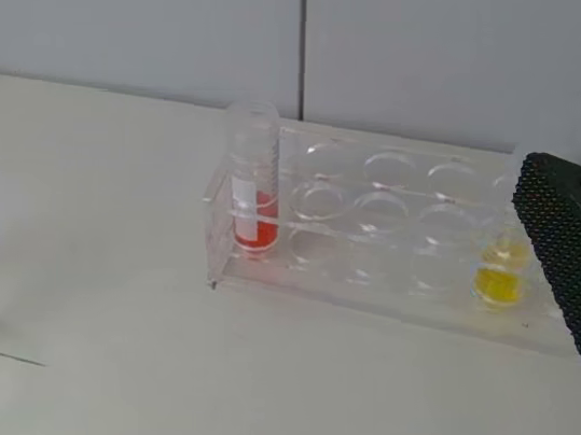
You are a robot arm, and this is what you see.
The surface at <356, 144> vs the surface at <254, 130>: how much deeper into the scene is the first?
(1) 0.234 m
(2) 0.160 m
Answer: (2)
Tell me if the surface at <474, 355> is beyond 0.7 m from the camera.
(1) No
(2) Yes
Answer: (1)
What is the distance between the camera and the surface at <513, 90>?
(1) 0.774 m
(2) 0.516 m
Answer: (2)
